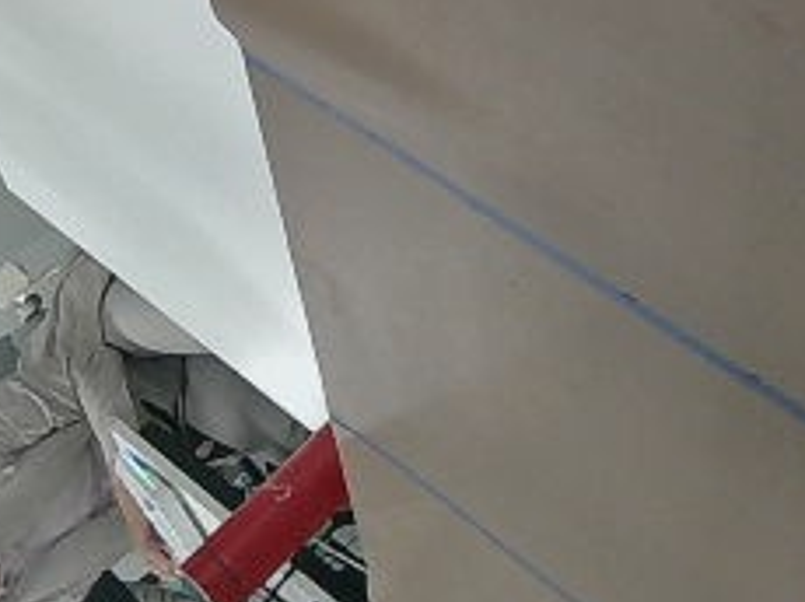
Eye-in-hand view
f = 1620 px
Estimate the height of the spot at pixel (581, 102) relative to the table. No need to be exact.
Its height is 0 inches.
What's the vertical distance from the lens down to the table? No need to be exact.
The camera is at 14 inches.
